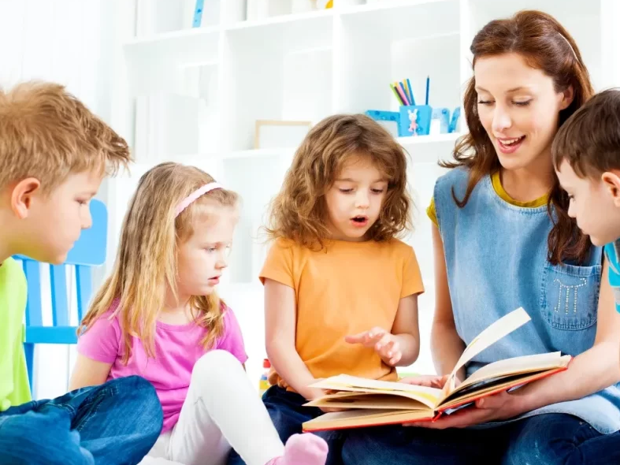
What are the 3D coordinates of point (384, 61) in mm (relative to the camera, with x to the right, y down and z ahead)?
(234, -539, 2428)

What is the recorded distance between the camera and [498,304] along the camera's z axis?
4.35ft

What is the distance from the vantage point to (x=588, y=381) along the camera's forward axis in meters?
1.13

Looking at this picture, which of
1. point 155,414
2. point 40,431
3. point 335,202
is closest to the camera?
point 40,431

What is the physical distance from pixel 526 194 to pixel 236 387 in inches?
23.6

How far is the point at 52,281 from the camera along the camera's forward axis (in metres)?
2.17

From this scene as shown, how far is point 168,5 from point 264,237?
964mm

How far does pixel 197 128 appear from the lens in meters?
2.63

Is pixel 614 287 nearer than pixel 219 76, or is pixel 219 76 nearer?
pixel 614 287

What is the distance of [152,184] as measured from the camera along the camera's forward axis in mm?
1497

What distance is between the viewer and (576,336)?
125 centimetres

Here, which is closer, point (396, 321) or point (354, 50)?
point (396, 321)

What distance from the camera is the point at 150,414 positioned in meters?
1.12

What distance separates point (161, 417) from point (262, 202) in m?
1.41

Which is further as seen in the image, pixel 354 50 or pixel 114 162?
pixel 354 50

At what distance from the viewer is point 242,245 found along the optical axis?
247 centimetres

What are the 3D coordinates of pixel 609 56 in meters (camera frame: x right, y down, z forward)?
(0.74, -0.44, 1.89)

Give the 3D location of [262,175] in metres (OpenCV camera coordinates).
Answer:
(-0.15, -0.18, 2.50)

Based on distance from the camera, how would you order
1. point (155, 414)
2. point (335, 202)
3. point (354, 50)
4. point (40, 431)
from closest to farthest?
point (40, 431) < point (155, 414) < point (335, 202) < point (354, 50)

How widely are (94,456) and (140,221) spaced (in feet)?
1.79

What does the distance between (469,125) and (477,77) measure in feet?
0.42

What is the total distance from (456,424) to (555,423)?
0.49ft

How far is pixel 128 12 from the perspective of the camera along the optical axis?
2670mm
